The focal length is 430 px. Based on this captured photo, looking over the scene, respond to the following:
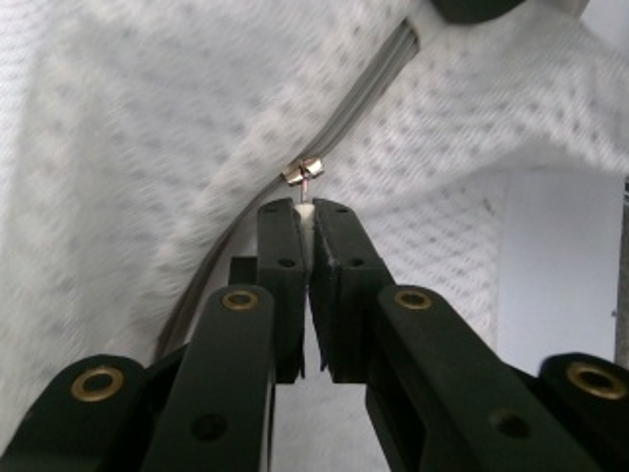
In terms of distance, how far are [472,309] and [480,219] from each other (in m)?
0.034

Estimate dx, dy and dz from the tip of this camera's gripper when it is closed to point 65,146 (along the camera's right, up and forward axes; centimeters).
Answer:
(-7.1, 2.8, 0.5)

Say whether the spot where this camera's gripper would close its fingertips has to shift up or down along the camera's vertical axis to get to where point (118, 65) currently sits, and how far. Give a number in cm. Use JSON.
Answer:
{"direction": "up", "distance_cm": 5.6}

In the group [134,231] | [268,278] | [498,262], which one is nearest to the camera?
[268,278]

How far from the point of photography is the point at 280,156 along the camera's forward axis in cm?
10.3

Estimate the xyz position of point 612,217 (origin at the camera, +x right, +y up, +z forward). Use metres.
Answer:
(0.119, 0.007, 0.182)

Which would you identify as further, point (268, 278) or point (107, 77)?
point (107, 77)

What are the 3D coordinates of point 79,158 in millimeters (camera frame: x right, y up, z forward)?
(-68, 23, 118)

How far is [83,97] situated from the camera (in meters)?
0.124

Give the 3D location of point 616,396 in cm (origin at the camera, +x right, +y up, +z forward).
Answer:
(3.6, -1.9, 5.5)

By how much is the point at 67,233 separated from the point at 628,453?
11.4cm

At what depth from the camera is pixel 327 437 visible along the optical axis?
0.385 feet

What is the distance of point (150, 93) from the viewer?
126mm

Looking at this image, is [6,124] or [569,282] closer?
[6,124]

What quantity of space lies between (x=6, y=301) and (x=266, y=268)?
7.5 centimetres

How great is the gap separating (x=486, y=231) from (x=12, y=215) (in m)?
0.153

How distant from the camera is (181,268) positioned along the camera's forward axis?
10.1 cm

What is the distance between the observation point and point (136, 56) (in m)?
0.128

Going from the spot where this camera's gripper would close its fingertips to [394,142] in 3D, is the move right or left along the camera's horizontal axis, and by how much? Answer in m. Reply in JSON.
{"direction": "right", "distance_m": 0.022}

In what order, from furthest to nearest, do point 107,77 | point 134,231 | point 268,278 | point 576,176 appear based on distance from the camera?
point 576,176 → point 107,77 → point 134,231 → point 268,278

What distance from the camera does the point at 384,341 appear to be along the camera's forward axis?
6.4 centimetres

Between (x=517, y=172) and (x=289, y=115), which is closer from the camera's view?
(x=289, y=115)

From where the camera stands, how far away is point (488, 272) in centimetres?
15.5

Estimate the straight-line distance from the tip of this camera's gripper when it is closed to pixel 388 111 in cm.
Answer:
4.1

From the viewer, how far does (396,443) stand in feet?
0.208

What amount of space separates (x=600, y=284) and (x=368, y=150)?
0.367ft
